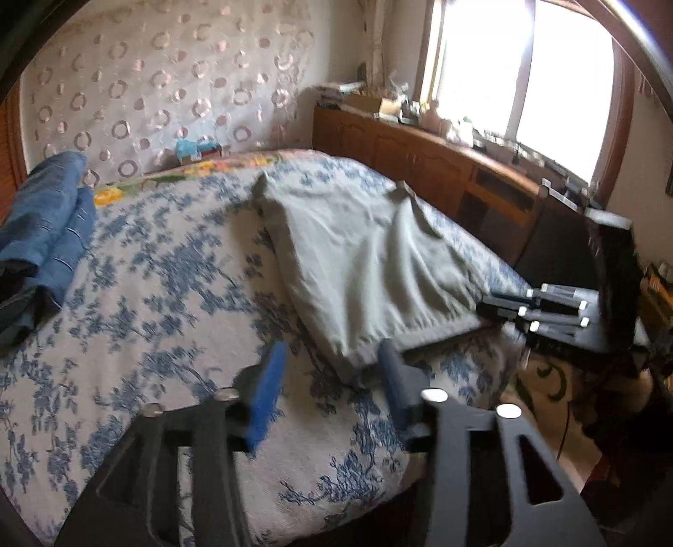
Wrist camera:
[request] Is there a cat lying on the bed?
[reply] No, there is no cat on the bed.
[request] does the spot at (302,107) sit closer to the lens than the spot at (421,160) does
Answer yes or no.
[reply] no
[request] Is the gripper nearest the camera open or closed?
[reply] The gripper nearest the camera is open.
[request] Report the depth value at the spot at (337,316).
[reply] around 0.2 metres
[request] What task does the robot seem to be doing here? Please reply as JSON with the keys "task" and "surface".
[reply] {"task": "handling or folding a piece of clothing", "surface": "bed"}
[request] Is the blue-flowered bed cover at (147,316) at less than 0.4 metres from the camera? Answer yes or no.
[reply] yes
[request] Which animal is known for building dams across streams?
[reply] Beavers are known for building dams across streams.
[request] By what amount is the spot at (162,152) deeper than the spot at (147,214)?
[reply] around 1.2 metres
